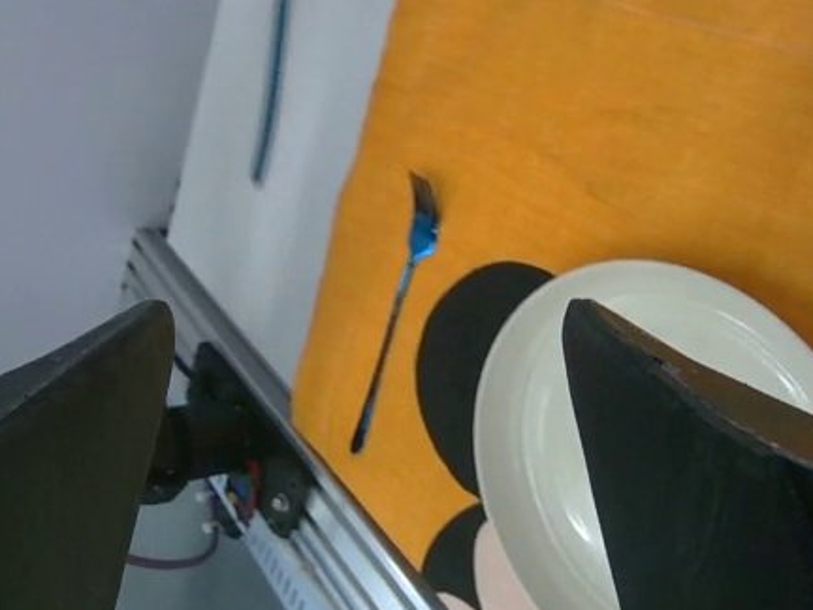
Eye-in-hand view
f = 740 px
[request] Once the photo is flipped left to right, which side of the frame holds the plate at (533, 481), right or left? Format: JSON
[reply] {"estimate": "left"}
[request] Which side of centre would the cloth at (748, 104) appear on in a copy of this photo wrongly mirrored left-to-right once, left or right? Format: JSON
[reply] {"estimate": "left"}
